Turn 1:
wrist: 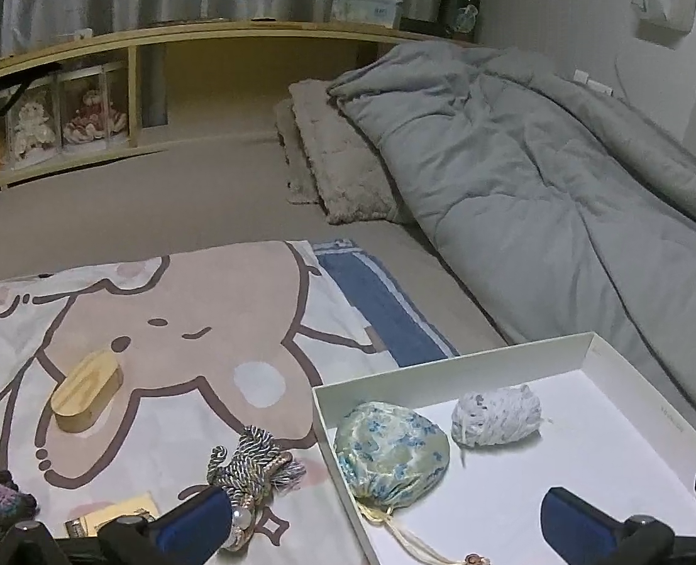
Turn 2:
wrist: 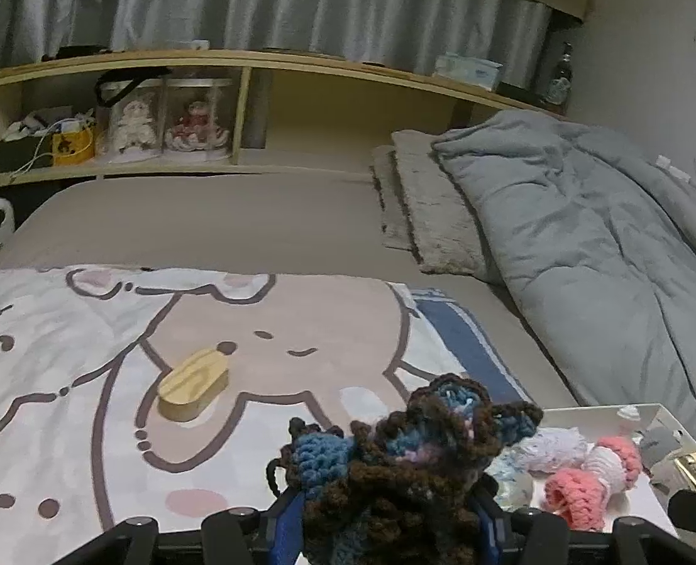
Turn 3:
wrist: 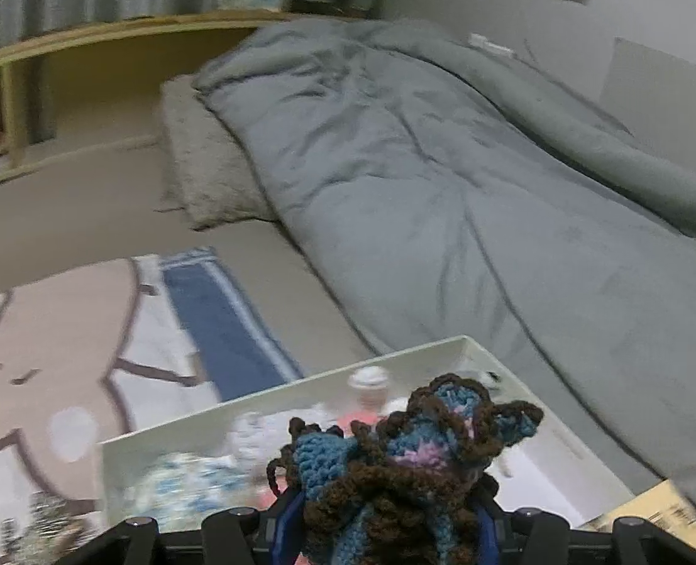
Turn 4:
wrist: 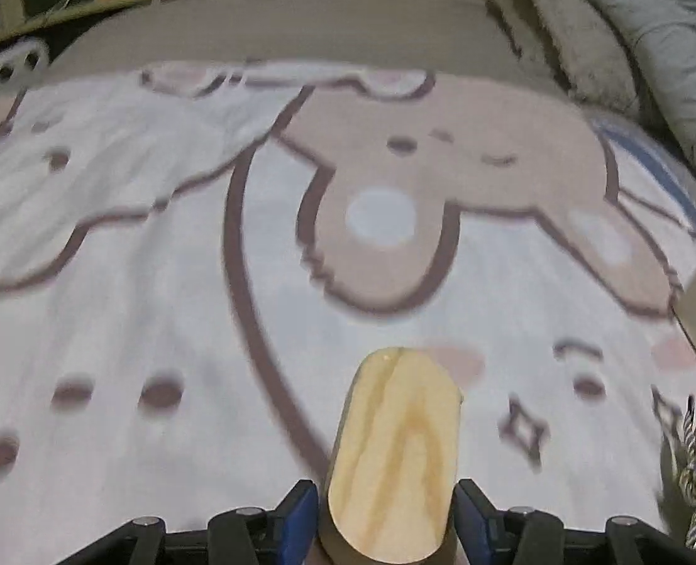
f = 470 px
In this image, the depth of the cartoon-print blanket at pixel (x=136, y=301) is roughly 0.222 meters.
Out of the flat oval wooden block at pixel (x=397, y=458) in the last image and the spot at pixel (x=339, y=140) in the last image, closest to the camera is the flat oval wooden block at pixel (x=397, y=458) in the last image.
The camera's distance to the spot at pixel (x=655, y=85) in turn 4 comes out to 0.550 meters.
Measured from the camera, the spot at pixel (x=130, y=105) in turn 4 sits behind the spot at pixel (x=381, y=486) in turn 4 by 0.245 meters.
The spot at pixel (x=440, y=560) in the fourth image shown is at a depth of 0.146 meters.
